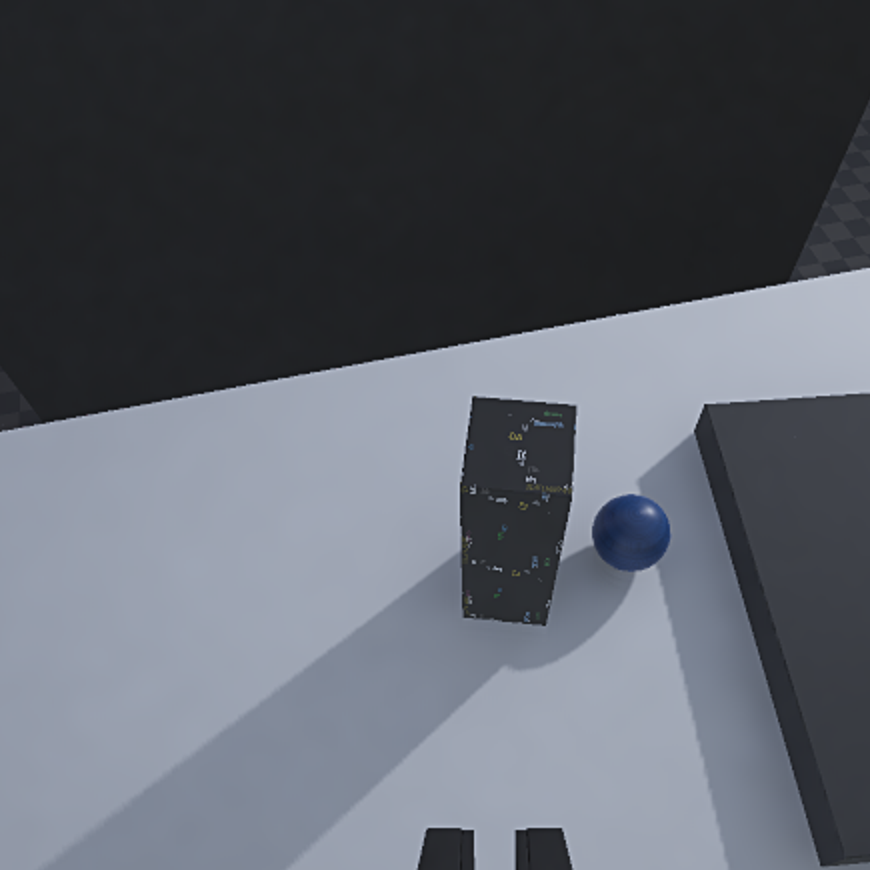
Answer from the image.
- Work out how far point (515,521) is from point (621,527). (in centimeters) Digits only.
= 9.3
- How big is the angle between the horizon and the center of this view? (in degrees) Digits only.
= 53
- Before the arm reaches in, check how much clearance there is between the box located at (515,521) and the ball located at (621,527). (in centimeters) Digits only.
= 1.9
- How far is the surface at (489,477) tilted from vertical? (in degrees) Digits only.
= 90
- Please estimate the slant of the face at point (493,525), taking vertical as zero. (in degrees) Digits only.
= 0
